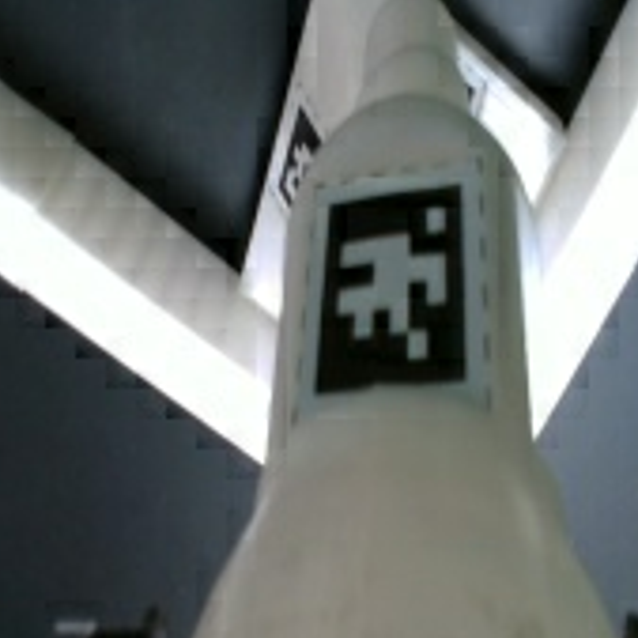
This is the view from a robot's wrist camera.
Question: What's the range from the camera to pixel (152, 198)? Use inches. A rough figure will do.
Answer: about 9 inches

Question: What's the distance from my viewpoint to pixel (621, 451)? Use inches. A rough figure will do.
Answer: about 10 inches

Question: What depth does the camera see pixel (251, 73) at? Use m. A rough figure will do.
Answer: about 0.21 metres

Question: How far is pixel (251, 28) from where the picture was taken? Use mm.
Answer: about 203 millimetres

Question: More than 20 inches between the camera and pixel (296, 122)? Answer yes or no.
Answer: no

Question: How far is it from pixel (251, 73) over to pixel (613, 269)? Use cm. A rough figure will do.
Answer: about 12 centimetres

